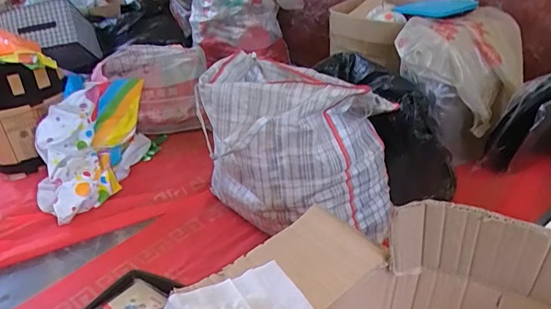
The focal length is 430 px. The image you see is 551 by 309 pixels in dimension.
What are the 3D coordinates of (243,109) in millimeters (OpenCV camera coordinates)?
(-73, -101, 965)

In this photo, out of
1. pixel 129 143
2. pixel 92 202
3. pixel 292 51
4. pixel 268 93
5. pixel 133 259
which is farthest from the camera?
pixel 292 51

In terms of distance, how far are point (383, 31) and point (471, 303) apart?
1.177m

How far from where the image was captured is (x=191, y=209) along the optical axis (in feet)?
4.389

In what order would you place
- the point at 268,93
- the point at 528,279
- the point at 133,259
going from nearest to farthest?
1. the point at 528,279
2. the point at 268,93
3. the point at 133,259

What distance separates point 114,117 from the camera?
163.8 cm

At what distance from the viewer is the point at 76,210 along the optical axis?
128.1 cm

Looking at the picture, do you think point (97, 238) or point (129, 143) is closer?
point (97, 238)

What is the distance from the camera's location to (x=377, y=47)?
5.378ft

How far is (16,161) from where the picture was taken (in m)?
1.591

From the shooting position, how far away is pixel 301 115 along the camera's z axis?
89.8cm

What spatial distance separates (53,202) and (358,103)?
3.087 feet

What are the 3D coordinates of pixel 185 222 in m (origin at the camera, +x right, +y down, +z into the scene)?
(-0.269, 0.205, 1.292)

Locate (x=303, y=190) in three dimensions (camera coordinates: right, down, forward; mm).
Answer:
(64, 82, 980)

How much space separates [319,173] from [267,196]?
13.6cm

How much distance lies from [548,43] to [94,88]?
1.711 meters

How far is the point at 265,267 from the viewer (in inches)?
24.30

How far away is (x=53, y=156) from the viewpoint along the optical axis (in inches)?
60.28

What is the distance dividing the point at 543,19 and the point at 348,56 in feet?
2.330

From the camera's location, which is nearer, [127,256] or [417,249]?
[417,249]

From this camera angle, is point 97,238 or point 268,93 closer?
point 268,93

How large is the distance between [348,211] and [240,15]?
1.090 m

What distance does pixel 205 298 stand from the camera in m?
0.559
